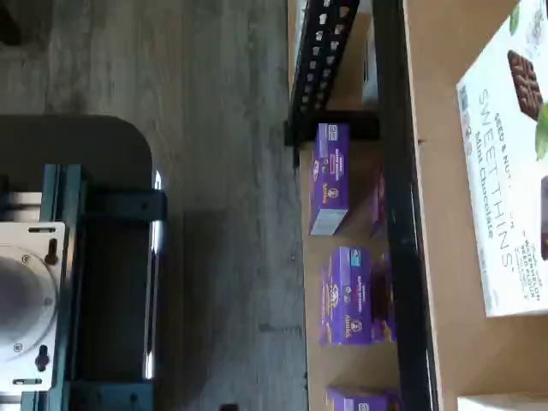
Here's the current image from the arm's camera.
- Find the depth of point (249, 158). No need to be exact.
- 105 cm.
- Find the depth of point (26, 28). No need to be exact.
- 112 cm.
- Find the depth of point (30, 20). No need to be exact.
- 113 cm.
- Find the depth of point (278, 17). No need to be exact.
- 114 cm.
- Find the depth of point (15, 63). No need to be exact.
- 110 cm.
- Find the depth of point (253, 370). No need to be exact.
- 96 cm.
